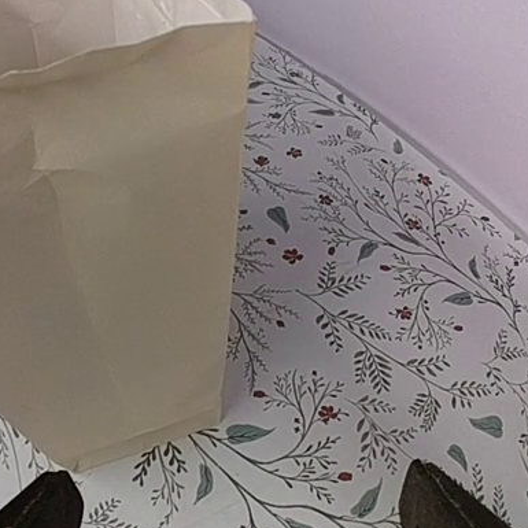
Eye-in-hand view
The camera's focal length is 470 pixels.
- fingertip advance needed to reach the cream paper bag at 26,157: 0.04 metres.
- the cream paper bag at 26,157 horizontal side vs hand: Left.
